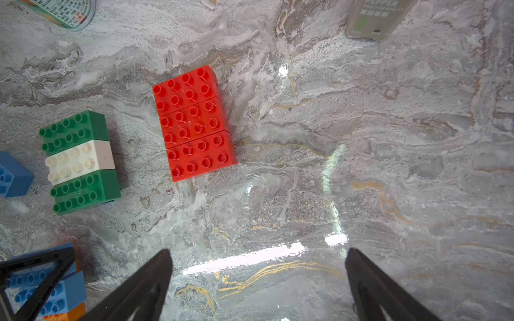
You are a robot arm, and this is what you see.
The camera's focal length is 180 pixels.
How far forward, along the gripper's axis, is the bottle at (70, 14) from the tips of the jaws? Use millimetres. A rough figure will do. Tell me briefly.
216 millimeters forward.
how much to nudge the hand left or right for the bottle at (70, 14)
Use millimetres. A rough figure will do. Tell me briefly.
Close to 240 millimeters to the left.
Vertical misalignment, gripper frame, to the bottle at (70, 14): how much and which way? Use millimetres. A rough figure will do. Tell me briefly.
A correction of 137 millimeters up.
